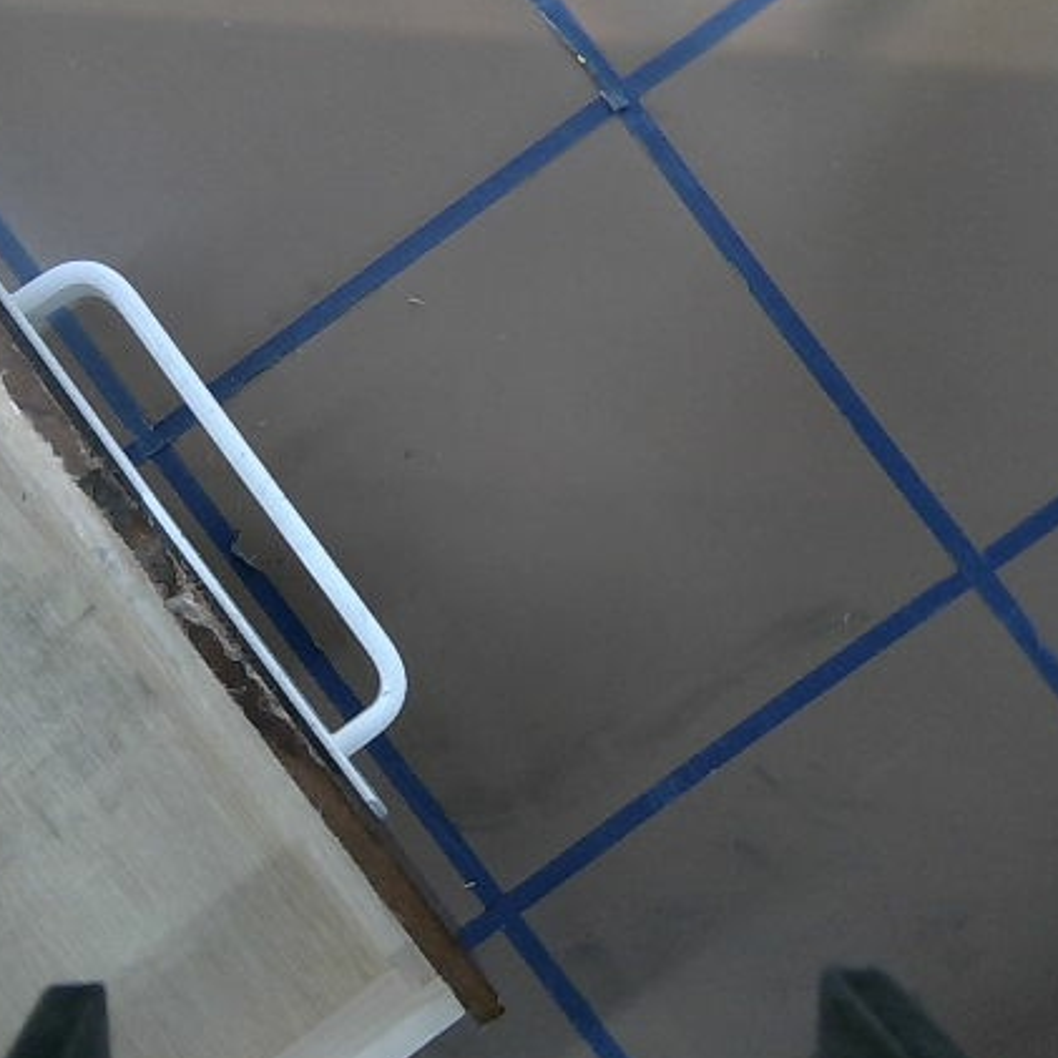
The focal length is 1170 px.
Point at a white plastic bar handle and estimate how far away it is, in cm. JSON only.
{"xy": [71, 282], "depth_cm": 33.6}
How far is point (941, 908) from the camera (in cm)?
47.4
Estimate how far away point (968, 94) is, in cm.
47.0
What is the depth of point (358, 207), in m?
0.48
